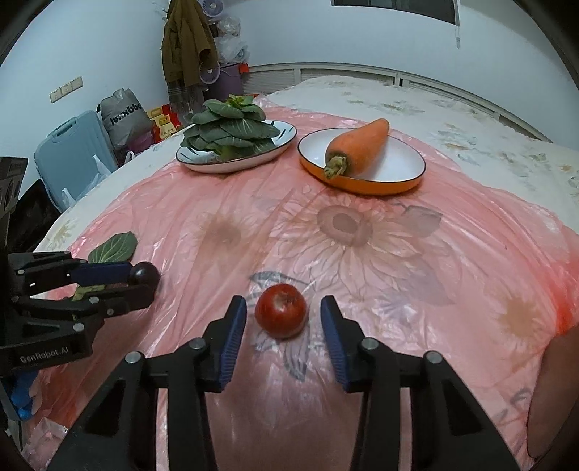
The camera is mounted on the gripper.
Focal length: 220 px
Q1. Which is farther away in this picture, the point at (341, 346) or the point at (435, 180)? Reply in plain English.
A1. The point at (435, 180) sits farther back.

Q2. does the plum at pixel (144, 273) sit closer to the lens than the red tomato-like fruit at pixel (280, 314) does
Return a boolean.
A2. False

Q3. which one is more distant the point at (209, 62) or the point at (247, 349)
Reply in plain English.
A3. Probably the point at (209, 62).

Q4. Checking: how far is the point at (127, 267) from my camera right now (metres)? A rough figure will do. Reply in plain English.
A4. Close to 0.15m.

